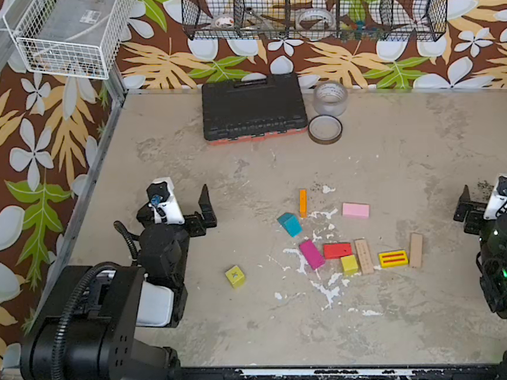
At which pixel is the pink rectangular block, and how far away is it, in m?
(351, 210), 0.977 m
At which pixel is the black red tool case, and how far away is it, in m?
(242, 110), 1.144 m
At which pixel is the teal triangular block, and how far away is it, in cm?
(293, 224), 94.7 cm
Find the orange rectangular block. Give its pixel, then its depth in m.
(303, 195), 0.991 m
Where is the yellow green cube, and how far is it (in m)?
(234, 275), 0.869 m
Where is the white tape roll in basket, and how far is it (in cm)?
(313, 19), 100.1 cm
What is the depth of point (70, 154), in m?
1.021
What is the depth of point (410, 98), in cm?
122.6
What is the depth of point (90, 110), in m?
1.111
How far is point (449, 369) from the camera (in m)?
0.786
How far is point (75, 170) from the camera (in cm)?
103.7
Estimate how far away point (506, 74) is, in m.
1.223
